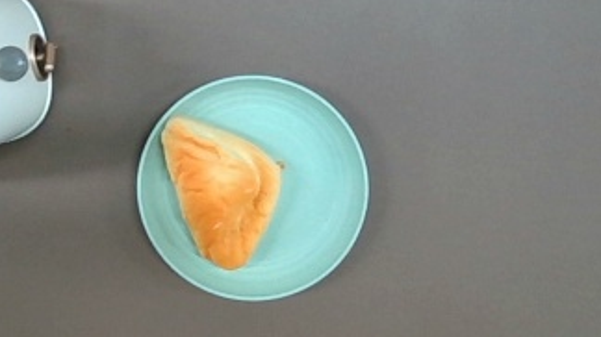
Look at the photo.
Question: Quick check: the orange pastry at (225, 178) wider than 200 mm? Write 1 for yes and 0 for no.
Answer: 0

